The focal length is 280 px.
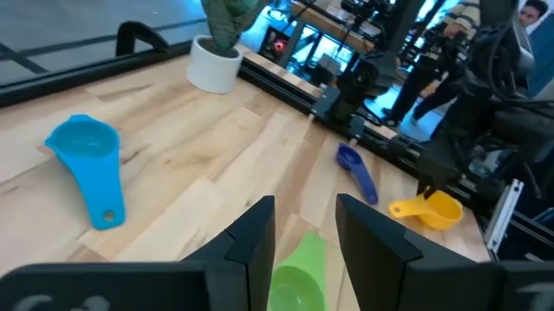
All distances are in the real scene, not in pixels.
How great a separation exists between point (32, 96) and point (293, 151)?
388mm

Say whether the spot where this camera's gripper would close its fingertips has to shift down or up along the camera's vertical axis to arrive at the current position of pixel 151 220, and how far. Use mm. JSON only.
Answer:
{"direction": "down", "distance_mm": 49}

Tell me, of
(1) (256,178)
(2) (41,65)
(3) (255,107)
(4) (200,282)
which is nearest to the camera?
(4) (200,282)

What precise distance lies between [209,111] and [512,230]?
692mm

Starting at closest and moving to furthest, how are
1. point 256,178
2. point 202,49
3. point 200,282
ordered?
1. point 200,282
2. point 256,178
3. point 202,49

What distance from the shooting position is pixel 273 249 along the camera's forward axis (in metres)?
0.094

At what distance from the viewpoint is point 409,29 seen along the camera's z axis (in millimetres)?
527

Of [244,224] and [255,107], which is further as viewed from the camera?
[255,107]

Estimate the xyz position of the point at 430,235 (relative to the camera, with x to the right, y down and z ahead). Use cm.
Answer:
(26.3, 13.4, 48.3)

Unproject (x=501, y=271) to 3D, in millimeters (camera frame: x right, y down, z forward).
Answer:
(29, 15, 36)

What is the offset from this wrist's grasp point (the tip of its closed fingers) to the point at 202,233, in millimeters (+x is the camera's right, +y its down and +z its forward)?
(-97, 67, 211)

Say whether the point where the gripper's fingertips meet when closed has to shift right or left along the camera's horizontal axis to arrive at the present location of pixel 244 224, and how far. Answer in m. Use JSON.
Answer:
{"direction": "left", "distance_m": 0.020}

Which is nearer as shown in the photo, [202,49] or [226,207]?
[226,207]

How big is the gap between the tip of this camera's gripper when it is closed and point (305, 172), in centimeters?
38.2

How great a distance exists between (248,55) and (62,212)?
0.601m

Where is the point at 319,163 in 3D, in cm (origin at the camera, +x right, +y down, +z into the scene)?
(7.6, 1.0, 52.8)

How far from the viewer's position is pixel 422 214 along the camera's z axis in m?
0.495

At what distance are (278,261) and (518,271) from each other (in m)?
0.319

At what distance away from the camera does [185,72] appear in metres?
0.576

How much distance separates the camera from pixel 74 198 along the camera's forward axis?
0.940 ft

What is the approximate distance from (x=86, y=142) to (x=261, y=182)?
23.0 centimetres

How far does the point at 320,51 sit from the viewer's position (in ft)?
7.802

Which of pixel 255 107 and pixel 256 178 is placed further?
pixel 255 107

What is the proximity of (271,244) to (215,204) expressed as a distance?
0.934ft

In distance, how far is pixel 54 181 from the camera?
290 millimetres

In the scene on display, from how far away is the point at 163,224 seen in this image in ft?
1.010

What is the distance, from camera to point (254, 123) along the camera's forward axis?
544 mm
